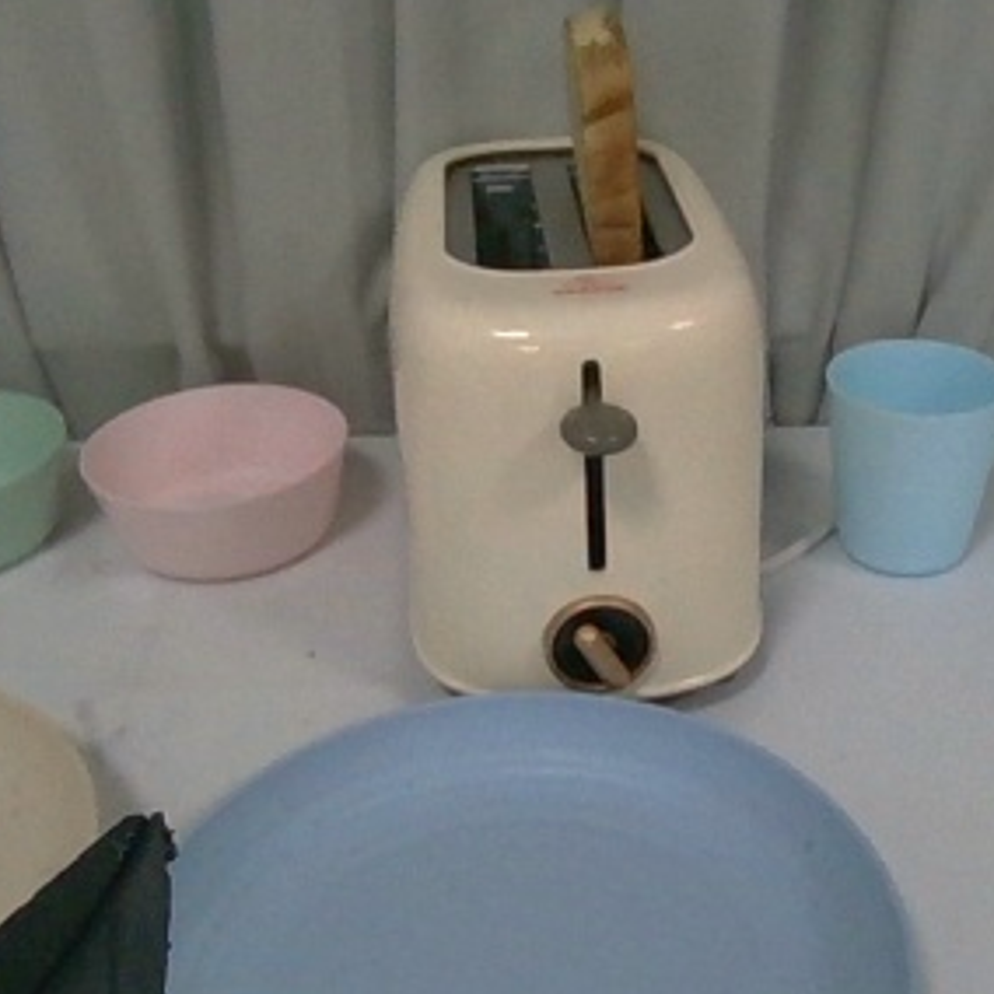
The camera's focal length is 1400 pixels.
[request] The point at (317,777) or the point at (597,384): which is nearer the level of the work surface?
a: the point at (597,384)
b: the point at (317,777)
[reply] b
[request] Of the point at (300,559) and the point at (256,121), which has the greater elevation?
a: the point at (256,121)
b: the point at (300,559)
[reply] a
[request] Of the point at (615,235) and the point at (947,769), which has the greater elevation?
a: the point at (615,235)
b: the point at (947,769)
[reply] a
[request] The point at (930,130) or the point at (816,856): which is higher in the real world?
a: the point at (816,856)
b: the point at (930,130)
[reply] b
